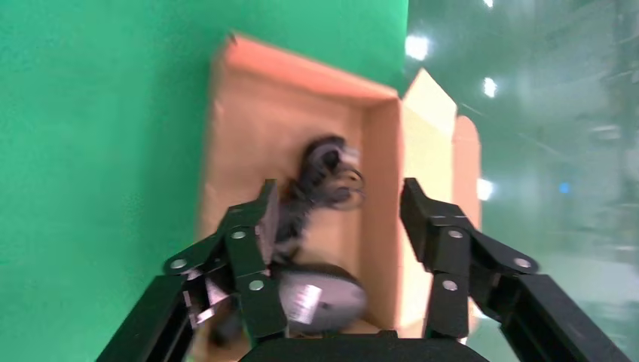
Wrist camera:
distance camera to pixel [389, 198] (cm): 32
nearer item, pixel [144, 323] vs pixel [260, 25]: pixel [144, 323]
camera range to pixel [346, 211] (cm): 33
